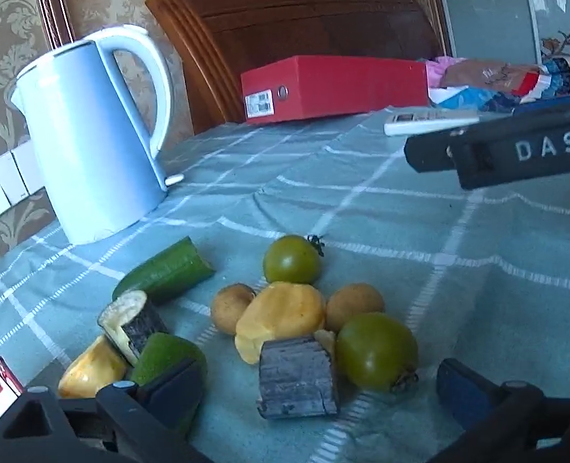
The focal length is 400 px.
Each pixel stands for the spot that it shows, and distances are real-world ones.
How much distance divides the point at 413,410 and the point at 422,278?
95 millimetres

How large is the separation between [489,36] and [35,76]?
323.8 cm

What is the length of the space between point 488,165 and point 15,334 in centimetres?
38.3

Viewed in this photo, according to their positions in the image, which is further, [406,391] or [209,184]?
[209,184]

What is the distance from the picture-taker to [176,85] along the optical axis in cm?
90.8

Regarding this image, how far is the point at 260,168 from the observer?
0.488 metres

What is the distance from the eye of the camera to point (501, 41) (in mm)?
2541

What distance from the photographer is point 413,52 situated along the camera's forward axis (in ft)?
5.753

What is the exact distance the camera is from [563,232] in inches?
8.67

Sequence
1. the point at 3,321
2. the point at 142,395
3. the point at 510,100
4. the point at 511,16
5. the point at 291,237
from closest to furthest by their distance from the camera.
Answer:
the point at 142,395 → the point at 291,237 → the point at 3,321 → the point at 510,100 → the point at 511,16

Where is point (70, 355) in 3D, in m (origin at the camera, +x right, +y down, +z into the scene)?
(-0.155, 0.084, 0.242)

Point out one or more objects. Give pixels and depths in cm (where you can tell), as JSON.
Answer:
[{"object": "red box", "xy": [333, 88], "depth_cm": 57.3}, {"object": "dark cut chunk", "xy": [297, 376], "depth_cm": 14.6}, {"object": "blue kettle", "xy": [89, 142], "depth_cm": 40.7}, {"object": "green avocado-like fruit", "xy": [163, 355]}]

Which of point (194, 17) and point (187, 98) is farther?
point (187, 98)

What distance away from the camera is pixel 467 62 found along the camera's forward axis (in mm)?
1340

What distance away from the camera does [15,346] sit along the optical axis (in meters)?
0.277

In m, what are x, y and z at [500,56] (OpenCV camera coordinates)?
(1.681, -1.450, 2.610)

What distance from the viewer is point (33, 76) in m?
0.362

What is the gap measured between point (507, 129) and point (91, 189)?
42.9 centimetres
